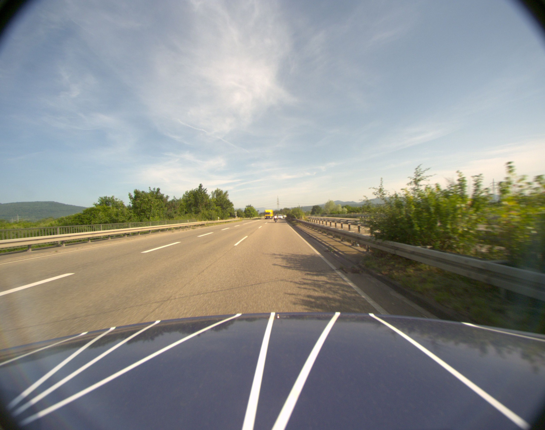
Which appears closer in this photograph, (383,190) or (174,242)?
(383,190)

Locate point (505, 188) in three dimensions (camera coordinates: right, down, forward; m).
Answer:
(3.27, -0.40, 2.69)

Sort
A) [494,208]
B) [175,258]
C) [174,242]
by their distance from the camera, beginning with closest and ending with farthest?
[494,208], [175,258], [174,242]

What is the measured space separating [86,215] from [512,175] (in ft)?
189

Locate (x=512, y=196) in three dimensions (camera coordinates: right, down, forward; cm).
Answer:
(334, -29, 268)

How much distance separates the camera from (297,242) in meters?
10.7

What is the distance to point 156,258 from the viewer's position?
7748 mm

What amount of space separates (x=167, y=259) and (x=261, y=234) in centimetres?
906

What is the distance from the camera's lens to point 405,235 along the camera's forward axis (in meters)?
4.19

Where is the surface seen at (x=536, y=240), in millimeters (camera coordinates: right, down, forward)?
(3581, 311, 2608)

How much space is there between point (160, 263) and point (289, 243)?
244 inches

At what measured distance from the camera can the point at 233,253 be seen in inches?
329

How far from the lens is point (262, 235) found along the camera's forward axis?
49.1 feet

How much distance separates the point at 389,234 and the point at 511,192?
206cm

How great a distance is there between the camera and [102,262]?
7.28 m

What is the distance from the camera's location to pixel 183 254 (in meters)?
8.32

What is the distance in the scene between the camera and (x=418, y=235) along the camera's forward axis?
3.82 meters

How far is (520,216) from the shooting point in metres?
2.73

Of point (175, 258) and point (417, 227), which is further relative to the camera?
point (175, 258)

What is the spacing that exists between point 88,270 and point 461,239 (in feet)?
32.7

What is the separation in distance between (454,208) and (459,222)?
0.32 meters

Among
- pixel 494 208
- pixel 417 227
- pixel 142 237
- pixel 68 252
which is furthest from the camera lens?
pixel 142 237

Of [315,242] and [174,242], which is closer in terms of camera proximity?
[315,242]
